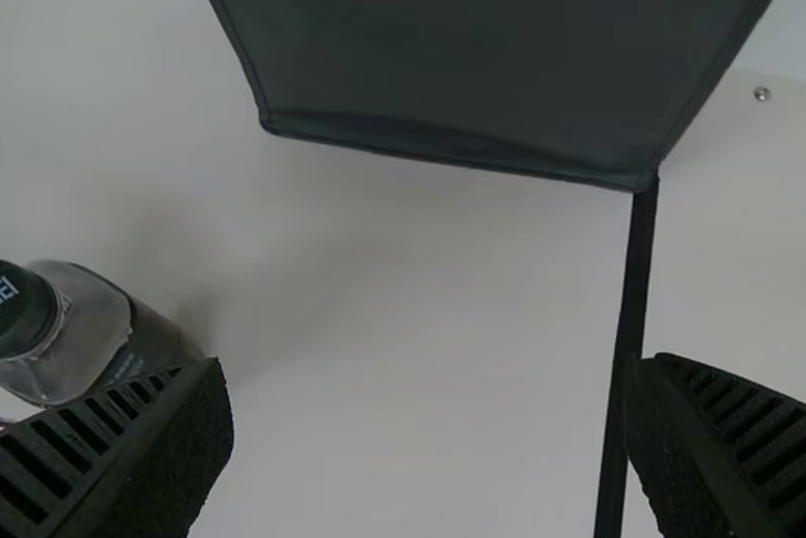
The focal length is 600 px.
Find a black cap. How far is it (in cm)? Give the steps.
Location: (18, 297)
Edge pixels: (21, 268), (21, 354)
Size in pixels = 354 - 268 = 86 px
Real size ≈ 3.6 cm
Depth = focal length * real size / size in pixels = 600 * 3.6 / 86 = 25.1 cm
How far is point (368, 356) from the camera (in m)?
0.408
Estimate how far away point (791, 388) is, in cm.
42.0
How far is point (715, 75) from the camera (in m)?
0.323
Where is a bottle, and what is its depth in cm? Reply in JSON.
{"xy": [66, 335], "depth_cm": 26.2}
